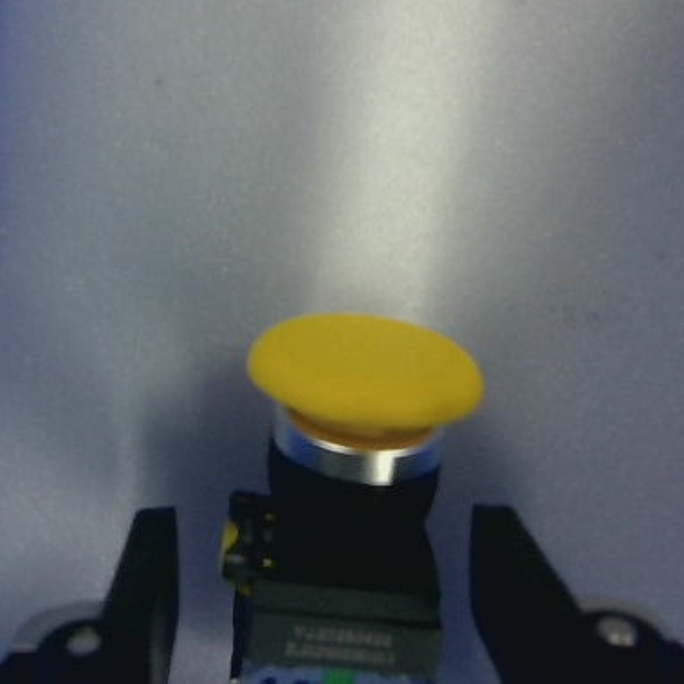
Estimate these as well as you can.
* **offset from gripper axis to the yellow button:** Right by 1cm, then up by 4cm.
